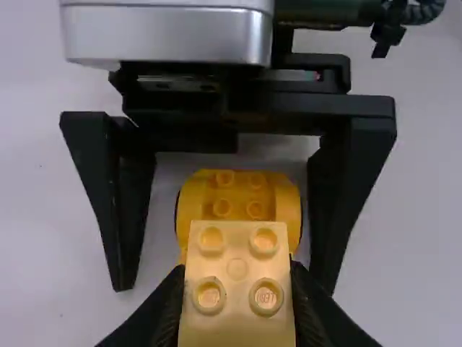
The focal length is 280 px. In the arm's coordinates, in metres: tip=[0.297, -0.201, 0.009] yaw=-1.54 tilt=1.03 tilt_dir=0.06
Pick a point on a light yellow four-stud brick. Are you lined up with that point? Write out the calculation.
Light yellow four-stud brick: pixel (237, 293)
Spot straight below the gripper: (238, 278)
Offset right in the picture ≈ 0.000 m
Offset up in the picture ≈ -0.006 m
Picture right, in the arm's axes = (cos(yaw), sin(yaw)) = (cos(-1.54), sin(-1.54)) = (0.031, -1.000)
Picture up, in the arm's axes = (-sin(yaw), cos(yaw)) = (1.000, 0.031)
Move = offset right × picture right + offset up × picture up = 0.000 × (0.031, -1.000) + (-0.006) × (1.000, 0.031) = (-0.006, 0.000) m
Target = tip + move = (0.297, -0.201) + (-0.006, 0.000) = (0.291, -0.201) m
Length of the move = √((-0.006)² + 0.000²) = 0.006 m
Lined up (within 0.02 m)? 0.006 < 0.02, so yes
